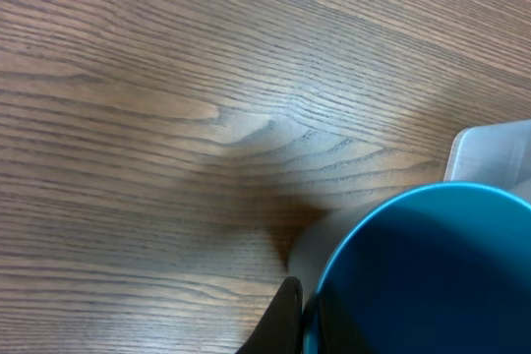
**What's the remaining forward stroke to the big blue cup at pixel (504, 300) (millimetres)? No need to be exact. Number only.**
12

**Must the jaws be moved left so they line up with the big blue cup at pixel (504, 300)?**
no

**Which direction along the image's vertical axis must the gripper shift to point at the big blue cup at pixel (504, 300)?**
down

